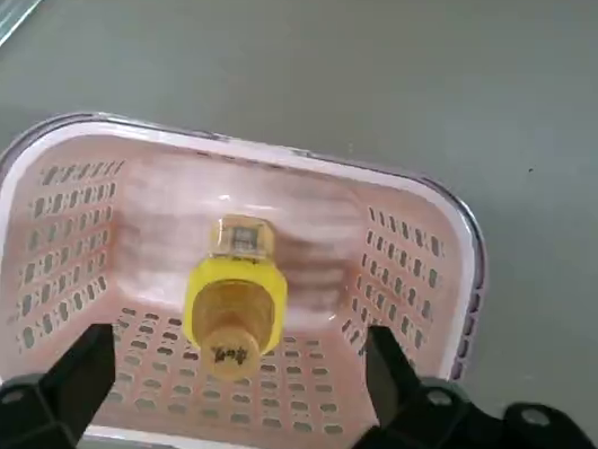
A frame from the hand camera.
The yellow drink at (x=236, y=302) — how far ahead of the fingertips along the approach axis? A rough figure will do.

3 inches

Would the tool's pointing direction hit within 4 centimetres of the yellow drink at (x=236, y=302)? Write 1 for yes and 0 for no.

1

